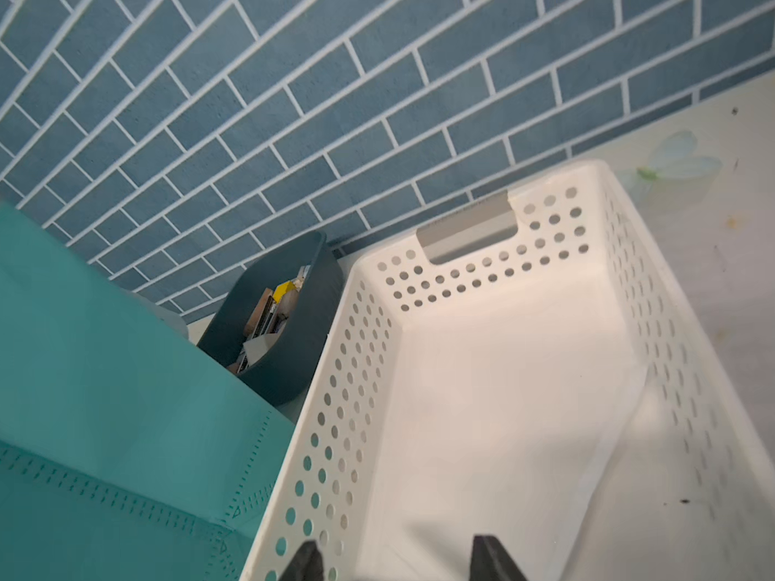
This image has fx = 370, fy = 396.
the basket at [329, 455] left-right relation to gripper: left
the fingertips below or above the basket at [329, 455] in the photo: below
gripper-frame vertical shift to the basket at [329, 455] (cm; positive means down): 9.3
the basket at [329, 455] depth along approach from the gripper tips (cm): 13.4
